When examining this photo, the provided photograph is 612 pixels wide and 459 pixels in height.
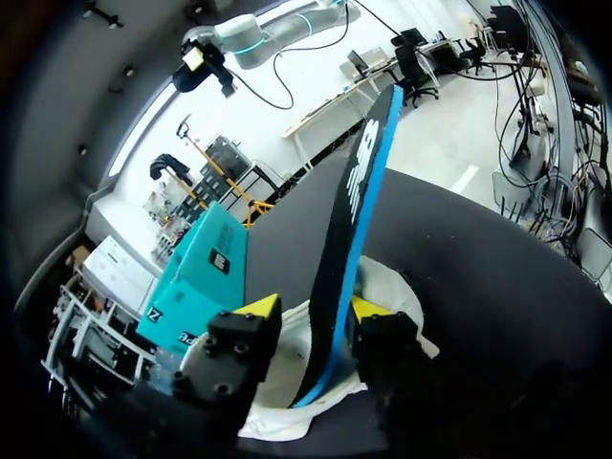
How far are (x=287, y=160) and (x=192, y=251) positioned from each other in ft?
9.256

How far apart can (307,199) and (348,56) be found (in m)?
3.062

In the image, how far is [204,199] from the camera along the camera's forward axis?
2.494 m

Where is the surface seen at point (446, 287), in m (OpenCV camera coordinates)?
(0.139, 0.063, 0.165)

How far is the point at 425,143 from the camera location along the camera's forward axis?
1659mm

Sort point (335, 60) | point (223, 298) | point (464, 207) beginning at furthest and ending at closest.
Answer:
1. point (335, 60)
2. point (223, 298)
3. point (464, 207)

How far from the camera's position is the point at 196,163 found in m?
2.602

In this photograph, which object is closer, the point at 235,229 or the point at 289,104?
the point at 235,229

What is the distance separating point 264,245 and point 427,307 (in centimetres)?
42.8

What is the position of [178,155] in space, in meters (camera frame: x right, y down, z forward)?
(-2.016, -1.070, 2.468)

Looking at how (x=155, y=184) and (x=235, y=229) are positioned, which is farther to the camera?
(x=155, y=184)

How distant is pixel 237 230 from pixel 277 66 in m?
2.914

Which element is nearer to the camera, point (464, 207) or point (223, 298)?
point (464, 207)

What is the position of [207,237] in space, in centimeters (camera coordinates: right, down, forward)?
(-25.1, 3.0, 45.0)

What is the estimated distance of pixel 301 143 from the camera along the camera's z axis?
2.888 meters

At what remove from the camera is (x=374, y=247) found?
273 millimetres

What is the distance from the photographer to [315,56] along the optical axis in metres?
2.319

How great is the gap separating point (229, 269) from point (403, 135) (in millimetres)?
2365

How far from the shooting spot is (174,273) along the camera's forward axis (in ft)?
1.924

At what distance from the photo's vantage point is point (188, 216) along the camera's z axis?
2544 mm

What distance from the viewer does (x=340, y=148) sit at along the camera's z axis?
2939 mm

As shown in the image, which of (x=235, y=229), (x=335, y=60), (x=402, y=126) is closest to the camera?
(x=235, y=229)

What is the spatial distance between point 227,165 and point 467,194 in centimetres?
256.5
